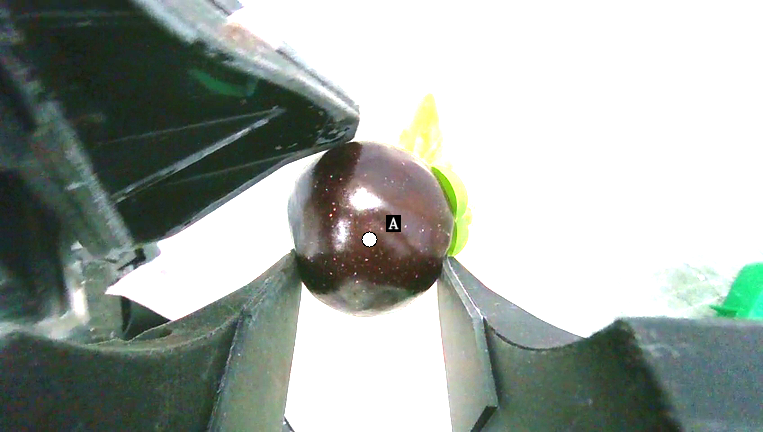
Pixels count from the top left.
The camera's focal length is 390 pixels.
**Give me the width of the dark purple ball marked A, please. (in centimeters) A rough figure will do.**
6 cm

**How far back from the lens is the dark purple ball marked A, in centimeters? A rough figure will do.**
12 cm

